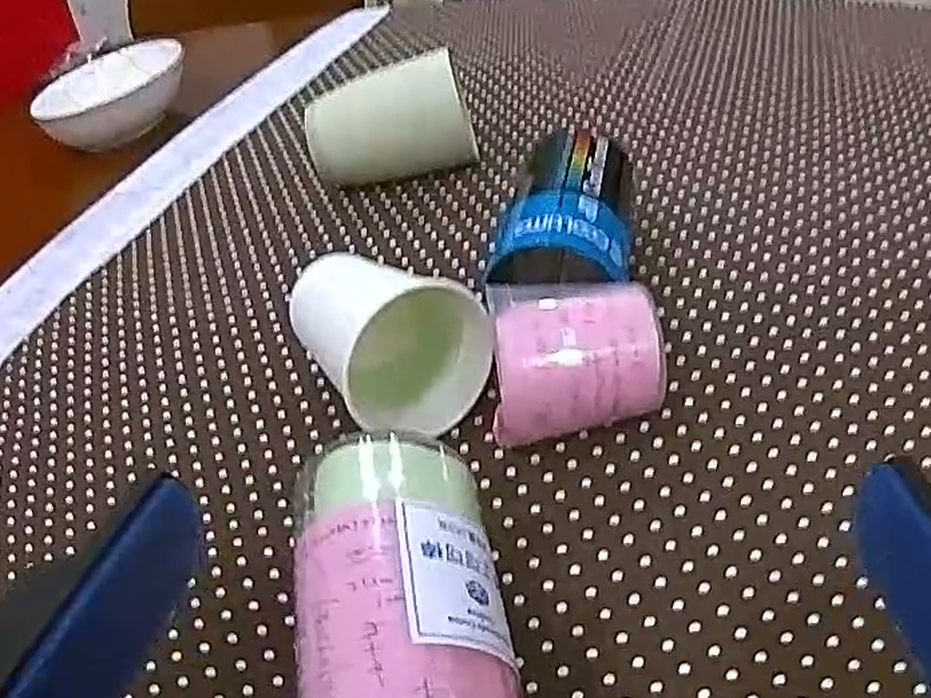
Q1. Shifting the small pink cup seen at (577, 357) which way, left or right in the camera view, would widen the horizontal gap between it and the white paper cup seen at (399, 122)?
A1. Right.

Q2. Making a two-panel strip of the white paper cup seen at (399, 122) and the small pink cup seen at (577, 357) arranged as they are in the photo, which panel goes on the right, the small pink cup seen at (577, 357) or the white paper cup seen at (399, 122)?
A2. The small pink cup.

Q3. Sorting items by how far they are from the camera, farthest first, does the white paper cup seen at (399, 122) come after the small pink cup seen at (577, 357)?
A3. No.

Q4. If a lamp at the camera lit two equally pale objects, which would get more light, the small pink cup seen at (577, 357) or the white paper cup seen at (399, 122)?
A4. The small pink cup.

